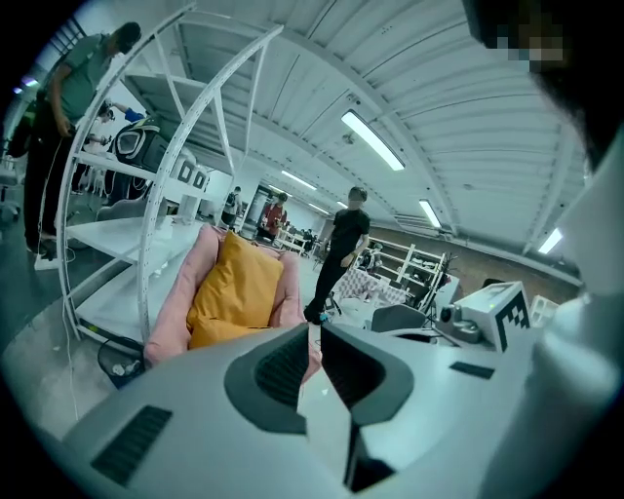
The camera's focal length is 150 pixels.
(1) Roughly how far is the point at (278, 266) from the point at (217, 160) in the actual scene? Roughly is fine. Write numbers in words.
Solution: one hundred fifty centimetres
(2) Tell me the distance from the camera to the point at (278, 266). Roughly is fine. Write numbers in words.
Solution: eighty-three centimetres
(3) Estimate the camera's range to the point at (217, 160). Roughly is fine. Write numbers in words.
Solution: one hundred thirty-four centimetres
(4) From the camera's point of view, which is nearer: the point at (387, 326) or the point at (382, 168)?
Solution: the point at (387, 326)
